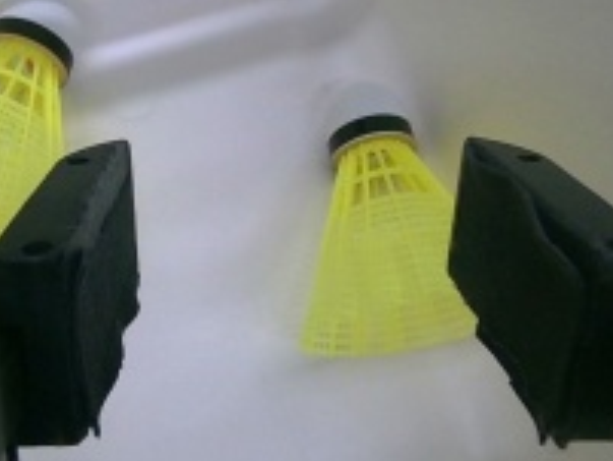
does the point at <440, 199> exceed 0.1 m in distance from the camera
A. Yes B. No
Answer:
A
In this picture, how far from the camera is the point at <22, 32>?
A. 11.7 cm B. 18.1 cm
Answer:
B
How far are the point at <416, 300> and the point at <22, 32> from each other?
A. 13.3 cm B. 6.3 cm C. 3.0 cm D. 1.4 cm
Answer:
A
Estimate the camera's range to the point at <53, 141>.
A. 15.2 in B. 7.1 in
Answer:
B
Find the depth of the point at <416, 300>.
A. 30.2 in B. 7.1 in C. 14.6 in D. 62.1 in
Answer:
B
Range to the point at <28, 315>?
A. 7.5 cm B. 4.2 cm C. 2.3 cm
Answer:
A
